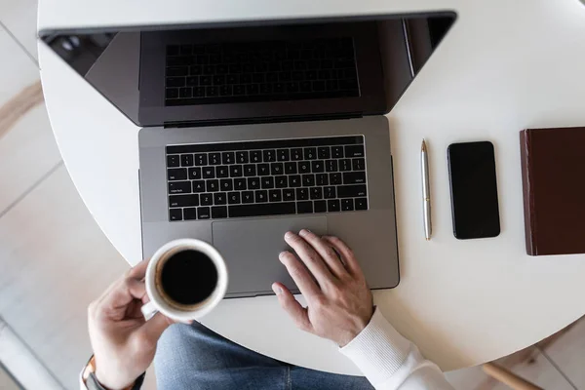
The width across the white pen works out to 11 mm.
The longest side of the laptop keyboard seen at (266, 178) is approximately 268 mm.
The laptop keyboard seen at (266, 178) has a depth from the camera of 981 mm.
A gripper closing on the smartphone needs an opening of about 63 mm.
Lengthwise, the smartphone comes in at around 130 mm.
Measured along its longest side, the laptop key seen at (262, 210) is about 91 mm.
Tip to tip, the white pen measures about 136 mm.
